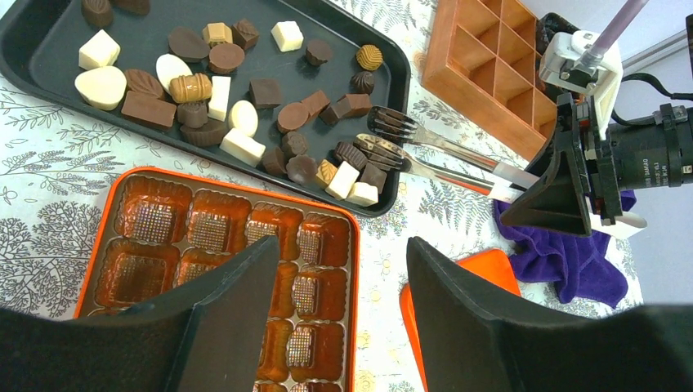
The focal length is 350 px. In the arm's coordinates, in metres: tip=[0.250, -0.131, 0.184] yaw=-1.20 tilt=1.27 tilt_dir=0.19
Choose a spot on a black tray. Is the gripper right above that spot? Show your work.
Black tray: pixel (42, 45)
Going straight down, the gripper lands at: (242, 284)
Error right in the image ~ -0.171 m
Error up in the image ~ 0.170 m
Image right, in the arm's axes = (cos(yaw), sin(yaw)) = (cos(-1.20), sin(-1.20)) = (0.362, -0.932)
Image up, in the arm's axes = (-sin(yaw), cos(yaw)) = (0.932, 0.362)
Move = error right * image right + error up * image up = -0.171 * (0.362, -0.932) + 0.170 * (0.932, 0.362) = (0.097, 0.221) m
Goal = tip + move = (0.250, -0.131) + (0.097, 0.221) = (0.347, 0.090) m
Distance to move = sqrt(0.097**2 + 0.221**2) = 0.241 m
Lined up (within 0.02 m)? 0.241 >= 0.02, so no
